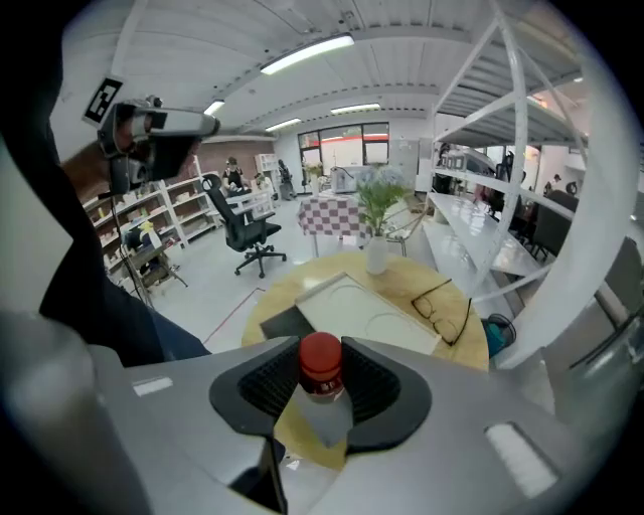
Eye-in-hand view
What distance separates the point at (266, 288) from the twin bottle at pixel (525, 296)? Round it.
Not found.
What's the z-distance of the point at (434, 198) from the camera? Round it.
6 feet.
